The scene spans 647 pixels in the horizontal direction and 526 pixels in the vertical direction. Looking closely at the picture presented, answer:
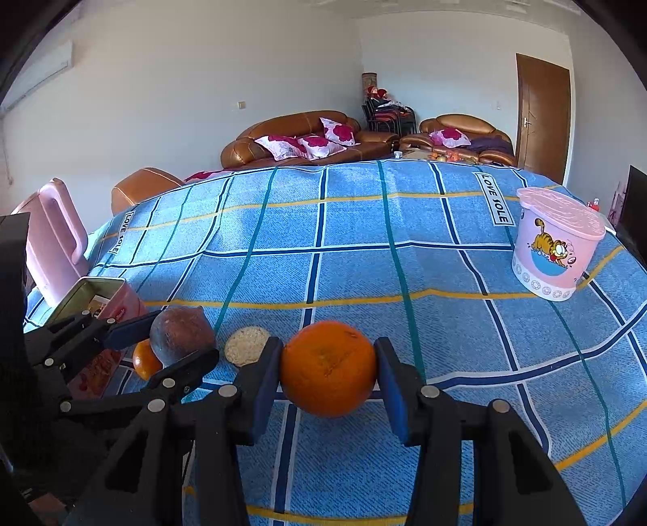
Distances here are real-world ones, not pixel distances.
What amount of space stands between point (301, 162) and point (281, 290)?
6.386ft

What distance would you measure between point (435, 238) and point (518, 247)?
96 millimetres

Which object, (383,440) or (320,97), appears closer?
(383,440)

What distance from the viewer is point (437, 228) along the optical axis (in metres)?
0.264

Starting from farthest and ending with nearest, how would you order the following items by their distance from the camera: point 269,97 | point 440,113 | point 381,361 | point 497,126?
point 440,113
point 497,126
point 269,97
point 381,361

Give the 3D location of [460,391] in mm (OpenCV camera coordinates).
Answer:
(80, 67, 122)

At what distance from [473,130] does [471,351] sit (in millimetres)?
3658

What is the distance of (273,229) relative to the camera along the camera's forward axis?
29.1 centimetres

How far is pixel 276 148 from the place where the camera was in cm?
199.9

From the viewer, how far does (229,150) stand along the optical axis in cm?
209.7

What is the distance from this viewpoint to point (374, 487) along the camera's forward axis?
3.62 inches

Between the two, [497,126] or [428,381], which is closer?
[428,381]

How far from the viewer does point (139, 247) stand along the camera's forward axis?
0.324 metres

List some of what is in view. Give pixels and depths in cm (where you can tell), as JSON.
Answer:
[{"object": "pink chair", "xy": [52, 235]}, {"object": "lidded pink cartoon-cat bucket", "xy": [558, 250]}, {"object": "brown fruit", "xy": [182, 334], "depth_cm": 13.6}]

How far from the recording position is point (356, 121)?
306.4 centimetres

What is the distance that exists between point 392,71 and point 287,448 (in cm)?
461.4

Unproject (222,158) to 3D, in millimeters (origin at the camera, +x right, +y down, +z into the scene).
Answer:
(-1061, -1223, 2158)

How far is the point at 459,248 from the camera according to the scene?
0.789 ft
